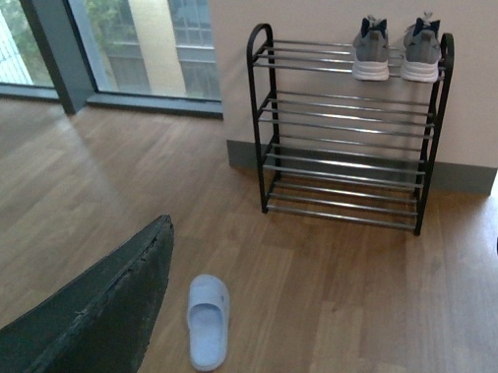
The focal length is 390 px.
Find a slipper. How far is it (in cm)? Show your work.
Position in the image: (208, 319)
Endpoints: (187, 322), (228, 323)
Span in the image = √((228 - 187)² + (323 - 322)²) = 41 px
True span ≈ 9.2 cm
Distance from the camera = focal length × true span / span in the image = 390 × 9.2 / 41 = 87.5 cm
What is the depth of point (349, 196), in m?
1.221
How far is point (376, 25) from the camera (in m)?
0.835
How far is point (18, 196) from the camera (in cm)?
128.8
